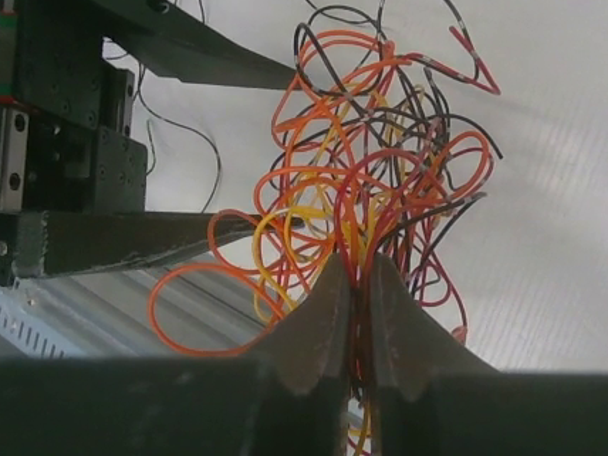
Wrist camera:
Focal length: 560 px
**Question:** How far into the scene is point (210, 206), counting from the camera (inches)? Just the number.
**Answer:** 16.4

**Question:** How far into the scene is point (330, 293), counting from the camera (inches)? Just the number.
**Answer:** 4.4

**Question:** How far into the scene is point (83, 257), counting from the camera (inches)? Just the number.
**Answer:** 7.6

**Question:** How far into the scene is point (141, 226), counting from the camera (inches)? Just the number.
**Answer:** 8.5

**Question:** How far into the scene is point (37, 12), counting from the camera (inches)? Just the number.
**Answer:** 7.6

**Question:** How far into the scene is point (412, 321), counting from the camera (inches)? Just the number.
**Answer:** 3.8

